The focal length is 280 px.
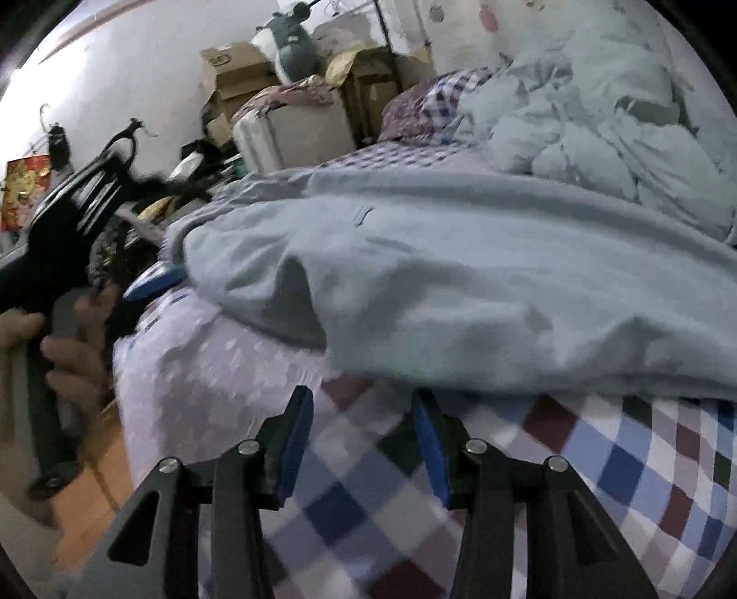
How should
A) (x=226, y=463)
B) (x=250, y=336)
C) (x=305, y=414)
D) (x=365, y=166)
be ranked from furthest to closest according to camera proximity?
(x=365, y=166)
(x=250, y=336)
(x=305, y=414)
(x=226, y=463)

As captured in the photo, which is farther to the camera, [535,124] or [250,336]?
[535,124]

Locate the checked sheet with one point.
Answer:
[622, 461]

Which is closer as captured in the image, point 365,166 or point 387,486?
point 387,486

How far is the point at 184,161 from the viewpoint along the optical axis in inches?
39.81

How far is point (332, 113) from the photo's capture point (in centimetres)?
91.8

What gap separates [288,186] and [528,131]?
38.8cm

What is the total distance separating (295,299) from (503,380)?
12.1 cm

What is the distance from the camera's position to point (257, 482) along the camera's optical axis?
0.064 m

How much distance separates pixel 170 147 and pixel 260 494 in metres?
1.773

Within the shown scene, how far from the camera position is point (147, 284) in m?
0.195

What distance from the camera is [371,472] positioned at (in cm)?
11.2

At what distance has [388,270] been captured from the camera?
13.1 cm

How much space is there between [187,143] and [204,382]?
166.3 cm

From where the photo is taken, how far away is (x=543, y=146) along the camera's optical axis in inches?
12.04

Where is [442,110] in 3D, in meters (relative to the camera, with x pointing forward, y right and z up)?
(0.564, 0.204, 0.537)

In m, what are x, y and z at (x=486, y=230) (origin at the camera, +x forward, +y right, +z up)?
(0.218, 0.105, 0.076)

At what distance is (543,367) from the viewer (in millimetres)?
104

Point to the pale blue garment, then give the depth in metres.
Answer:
(461, 277), 0.132 metres
